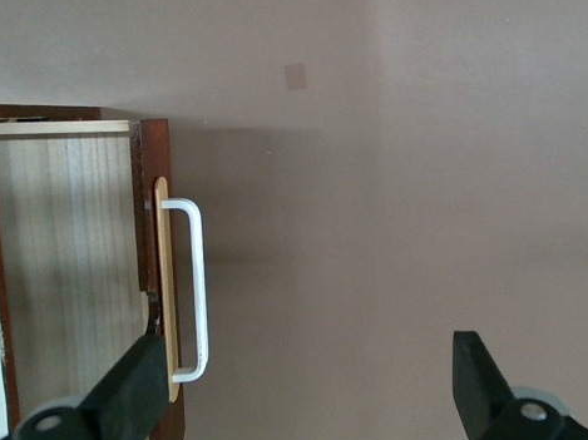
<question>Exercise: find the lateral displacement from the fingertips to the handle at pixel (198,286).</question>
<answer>left: 11.6 cm</answer>
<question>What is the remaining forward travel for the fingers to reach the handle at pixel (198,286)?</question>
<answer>26.1 cm</answer>
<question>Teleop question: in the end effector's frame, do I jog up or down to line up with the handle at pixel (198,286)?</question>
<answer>down</answer>
